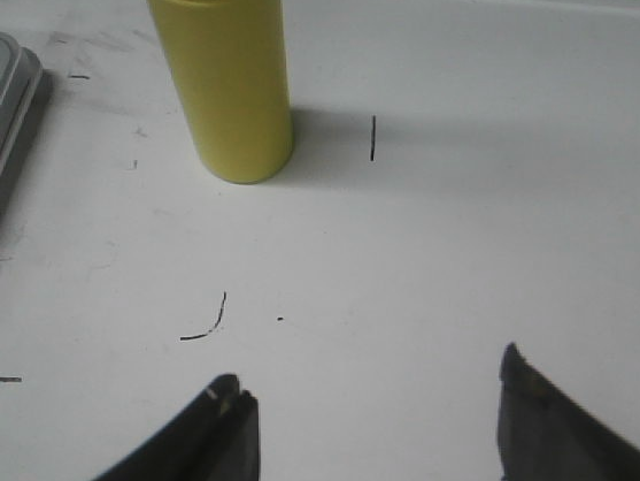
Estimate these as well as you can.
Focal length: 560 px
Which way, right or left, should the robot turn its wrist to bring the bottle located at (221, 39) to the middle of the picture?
left
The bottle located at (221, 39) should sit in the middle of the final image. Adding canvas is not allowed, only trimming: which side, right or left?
right
